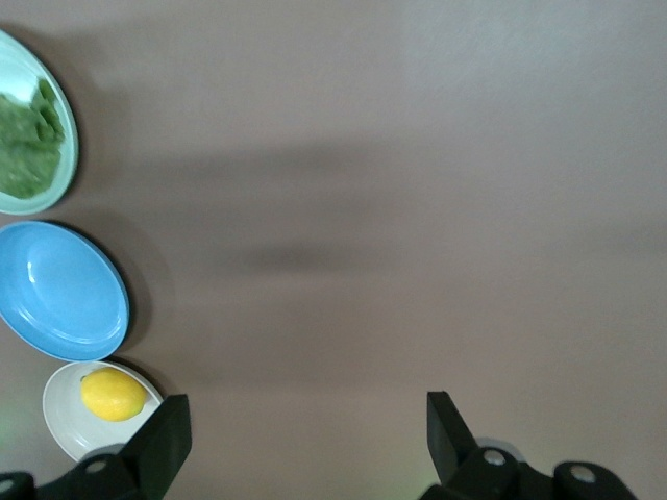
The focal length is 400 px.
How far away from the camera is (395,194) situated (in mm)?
399

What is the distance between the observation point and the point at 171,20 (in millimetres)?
380

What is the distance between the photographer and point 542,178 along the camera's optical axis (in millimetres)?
368

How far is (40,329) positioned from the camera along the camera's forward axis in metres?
0.544

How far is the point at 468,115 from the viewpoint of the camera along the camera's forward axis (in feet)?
1.184

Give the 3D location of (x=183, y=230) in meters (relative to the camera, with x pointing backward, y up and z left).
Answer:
(-0.460, 0.024, 0.174)

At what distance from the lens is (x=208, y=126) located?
411 millimetres

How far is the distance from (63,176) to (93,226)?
2.57 inches

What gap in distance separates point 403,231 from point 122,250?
338 millimetres

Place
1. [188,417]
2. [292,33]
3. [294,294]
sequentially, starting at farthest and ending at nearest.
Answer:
[294,294]
[292,33]
[188,417]

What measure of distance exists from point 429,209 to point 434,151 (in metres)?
0.057

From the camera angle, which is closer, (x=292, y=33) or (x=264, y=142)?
(x=292, y=33)

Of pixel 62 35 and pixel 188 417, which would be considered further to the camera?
pixel 62 35

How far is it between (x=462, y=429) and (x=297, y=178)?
329 millimetres

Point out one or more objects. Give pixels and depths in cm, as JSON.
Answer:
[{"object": "lemon", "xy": [112, 394], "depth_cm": 51.1}]

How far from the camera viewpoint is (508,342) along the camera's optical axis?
0.433m

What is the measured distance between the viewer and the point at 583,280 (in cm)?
39.4

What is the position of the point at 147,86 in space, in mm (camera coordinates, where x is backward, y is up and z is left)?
(-408, 168, 192)
